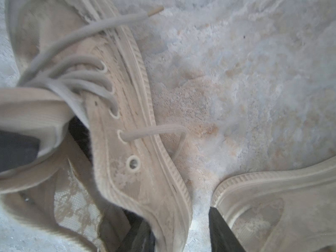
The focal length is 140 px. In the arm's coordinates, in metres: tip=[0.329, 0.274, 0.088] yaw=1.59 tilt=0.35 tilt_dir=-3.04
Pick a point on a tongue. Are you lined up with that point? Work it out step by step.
Tongue: pixel (27, 104)
Going straight down, the gripper lands at: (182, 172)
Offset right in the image ≈ -0.073 m
Offset up in the image ≈ 0.066 m
Image right, in the arm's axes = (cos(yaw), sin(yaw)) = (cos(1.59), sin(1.59)) = (-0.019, 1.000)
Image up, in the arm's axes = (-sin(yaw), cos(yaw)) = (-1.000, -0.019)
Move = offset right × image right + offset up × image up = -0.073 × (-0.019, 1.000) + 0.066 × (-1.000, -0.019) = (-0.065, -0.074) m
New position = tip + move = (0.329, 0.274) + (-0.065, -0.074) = (0.264, 0.200) m
Distance to move = √((-0.065)² + (-0.074)²) = 0.098 m
Lined up (within 0.02 m)? 0.098 ≥ 0.02, so no
